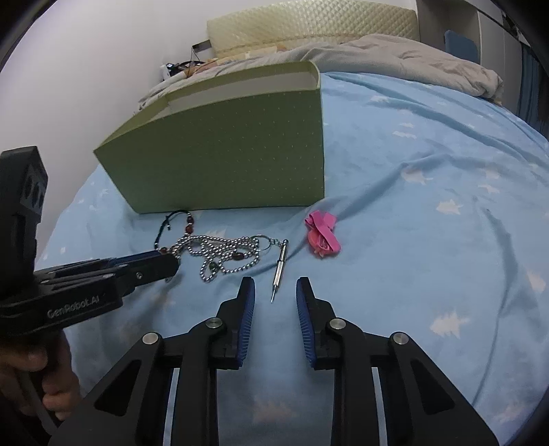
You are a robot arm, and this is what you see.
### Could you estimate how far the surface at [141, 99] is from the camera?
Approximately 63.7 cm

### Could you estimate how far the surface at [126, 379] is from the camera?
Approximately 4.3 cm

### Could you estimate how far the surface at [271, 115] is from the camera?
Approximately 13.0 cm

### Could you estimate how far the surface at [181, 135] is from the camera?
Approximately 15.2 cm

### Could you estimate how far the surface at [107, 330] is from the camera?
Approximately 14.0 cm

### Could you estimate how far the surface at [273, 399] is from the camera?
Approximately 9.6 cm

